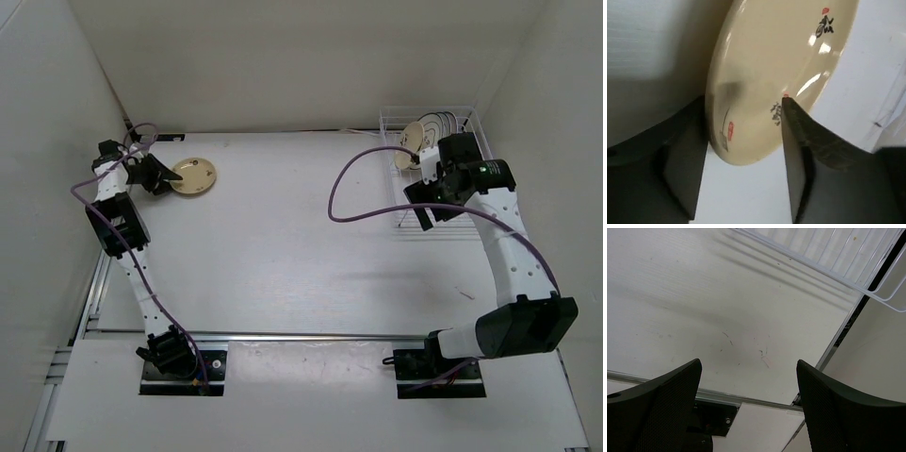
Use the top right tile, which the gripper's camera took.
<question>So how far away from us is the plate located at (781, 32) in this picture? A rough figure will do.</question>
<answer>0.18 m</answer>
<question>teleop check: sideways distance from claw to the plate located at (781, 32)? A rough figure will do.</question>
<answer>Right: 0.02 m</answer>
